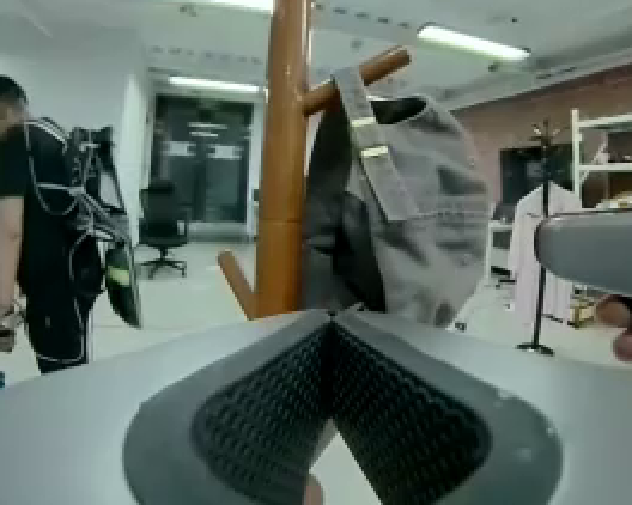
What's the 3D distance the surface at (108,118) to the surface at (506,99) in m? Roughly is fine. The surface at (506,99) lies at a distance from the surface at (108,118) of about 4.9 m.
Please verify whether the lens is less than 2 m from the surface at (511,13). No
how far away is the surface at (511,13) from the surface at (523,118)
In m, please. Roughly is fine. Straight-line distance, the surface at (523,118) to the surface at (511,13): 1.7 m.
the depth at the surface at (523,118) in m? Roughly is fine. The camera sees the surface at (523,118) at a depth of 3.9 m.
